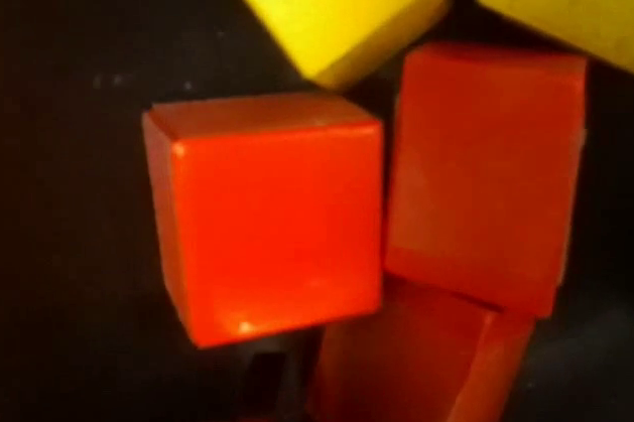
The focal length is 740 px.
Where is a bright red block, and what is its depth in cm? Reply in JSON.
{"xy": [283, 224], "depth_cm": 12.3}
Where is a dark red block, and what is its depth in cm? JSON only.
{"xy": [409, 386], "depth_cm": 14.3}
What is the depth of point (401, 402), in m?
0.144
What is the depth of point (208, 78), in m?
0.140
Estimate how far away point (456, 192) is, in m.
0.128
